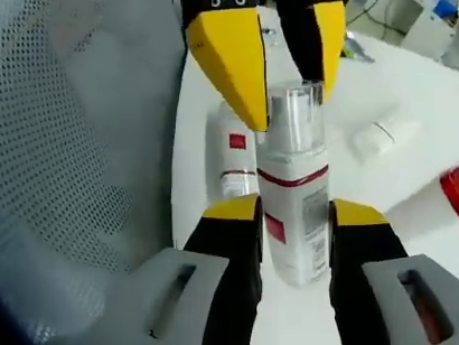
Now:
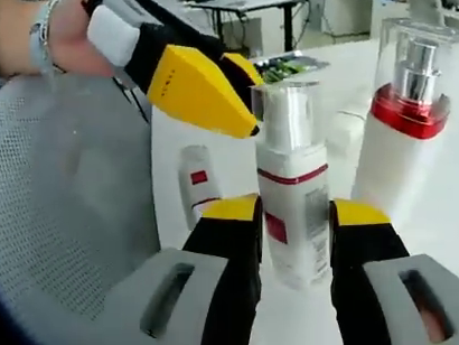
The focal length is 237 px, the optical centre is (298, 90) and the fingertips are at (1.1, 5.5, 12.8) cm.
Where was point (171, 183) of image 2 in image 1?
[197, 138]
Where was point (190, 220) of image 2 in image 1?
[216, 189]
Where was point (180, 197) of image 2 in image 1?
[204, 161]
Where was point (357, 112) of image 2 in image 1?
[389, 131]
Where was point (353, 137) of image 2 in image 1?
[380, 155]
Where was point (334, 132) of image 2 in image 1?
[365, 143]
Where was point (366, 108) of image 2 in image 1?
[397, 130]
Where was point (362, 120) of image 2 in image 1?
[392, 141]
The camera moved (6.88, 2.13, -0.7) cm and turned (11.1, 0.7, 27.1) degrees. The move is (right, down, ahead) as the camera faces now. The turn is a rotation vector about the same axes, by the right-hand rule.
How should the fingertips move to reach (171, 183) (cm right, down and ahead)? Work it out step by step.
Match in image 1: (197, 138)
Lens distortion: too large to triangulate
Depth by eye: about 21.2 cm
Right of the camera: about -13.4 cm
Down from the camera: about 9.8 cm
From the fingertips = (right, down, depth) - fingertips = (-13.4, 9.8, 21.2) - (1.1, 5.5, 12.8) = (-14.5, 4.3, 8.4) cm
Is that point where the fingertips would close? no
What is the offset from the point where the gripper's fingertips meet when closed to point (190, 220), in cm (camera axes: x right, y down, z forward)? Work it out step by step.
Match in image 1: (216, 189)
Lens distortion: too large to triangulate
Depth by eye: about 16.7 cm
Right of the camera: about -9.2 cm
Down from the camera: about 11.2 cm
From the fingertips = (right, down, depth) - fingertips = (-9.2, 11.2, 16.7) - (1.1, 5.5, 12.8) = (-10.3, 5.7, 3.9) cm
Is that point where the fingertips would close? no
